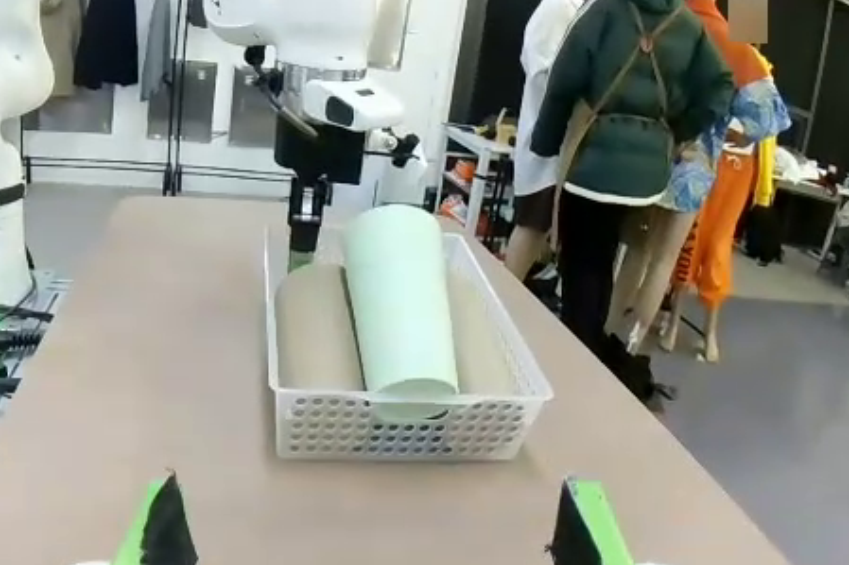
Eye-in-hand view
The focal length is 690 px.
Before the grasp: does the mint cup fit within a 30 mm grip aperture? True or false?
false

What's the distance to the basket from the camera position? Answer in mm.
about 493 mm

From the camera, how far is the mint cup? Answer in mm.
about 508 mm

